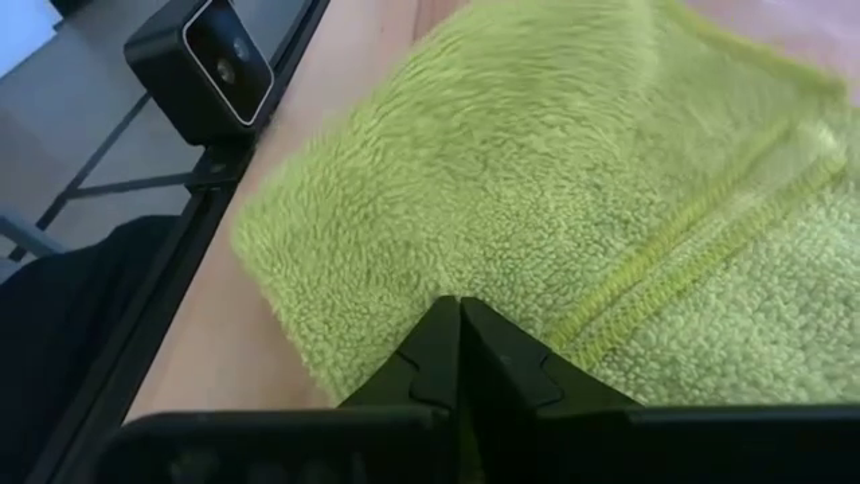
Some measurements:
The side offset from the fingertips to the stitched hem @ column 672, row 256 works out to 5.1cm right.
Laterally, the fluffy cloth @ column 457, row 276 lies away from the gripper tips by 0.3cm left.
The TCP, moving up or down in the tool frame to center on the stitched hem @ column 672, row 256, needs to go 1.4cm up.
